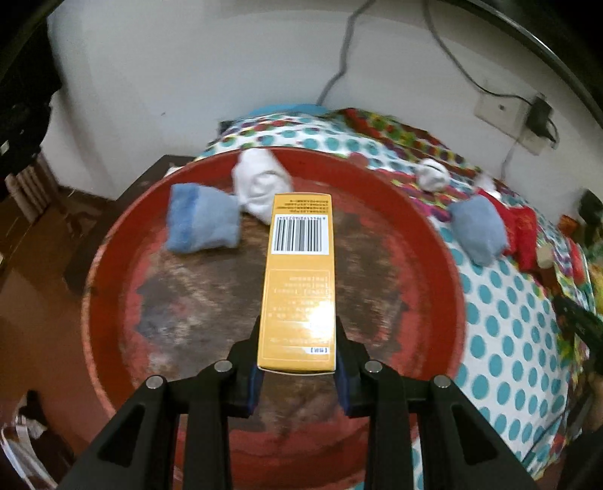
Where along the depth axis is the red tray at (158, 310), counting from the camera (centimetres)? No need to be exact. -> 17 centimeters
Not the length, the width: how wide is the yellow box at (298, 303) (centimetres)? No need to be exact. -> 3 centimeters
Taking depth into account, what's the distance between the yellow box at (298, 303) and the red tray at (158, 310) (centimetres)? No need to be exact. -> 15 centimeters
